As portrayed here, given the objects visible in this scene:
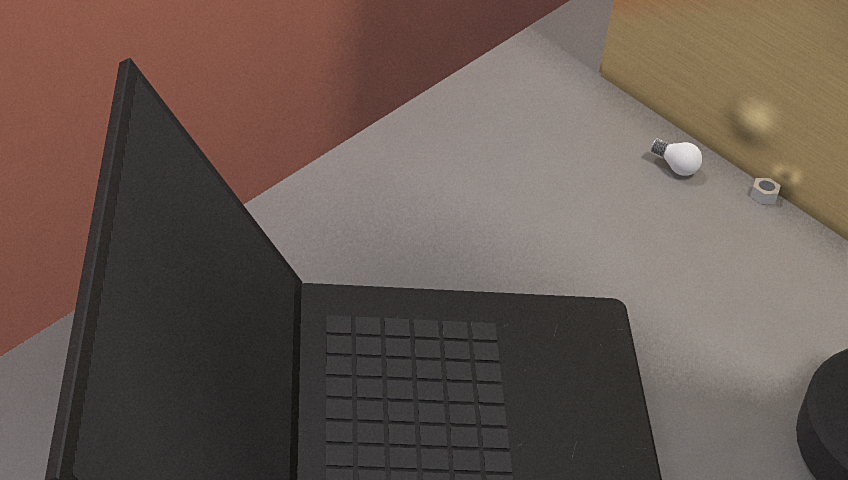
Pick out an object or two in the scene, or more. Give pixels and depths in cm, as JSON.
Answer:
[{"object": "nut", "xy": [765, 190], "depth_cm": 121.5}]

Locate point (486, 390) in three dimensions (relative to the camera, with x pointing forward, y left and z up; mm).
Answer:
(1017, -39, -94)

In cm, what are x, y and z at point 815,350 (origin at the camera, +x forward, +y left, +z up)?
(109.8, -26.5, -7.5)

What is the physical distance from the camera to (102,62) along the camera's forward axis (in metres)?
1.29

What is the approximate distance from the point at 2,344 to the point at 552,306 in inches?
20.50

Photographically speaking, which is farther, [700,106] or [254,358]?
[700,106]

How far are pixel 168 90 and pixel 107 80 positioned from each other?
0.08 metres

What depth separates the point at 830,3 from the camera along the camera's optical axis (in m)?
1.13

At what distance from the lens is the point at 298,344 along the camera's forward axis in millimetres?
1029

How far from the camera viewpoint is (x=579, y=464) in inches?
38.49

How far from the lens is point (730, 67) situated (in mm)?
1219

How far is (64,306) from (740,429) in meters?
0.64

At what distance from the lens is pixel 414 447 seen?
38.35 inches

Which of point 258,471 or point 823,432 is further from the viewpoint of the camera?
point 823,432

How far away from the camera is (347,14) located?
5.063 feet

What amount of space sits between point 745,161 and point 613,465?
0.35 metres

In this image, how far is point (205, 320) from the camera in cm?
91.2

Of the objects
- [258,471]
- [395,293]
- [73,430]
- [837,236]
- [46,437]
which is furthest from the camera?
[837,236]
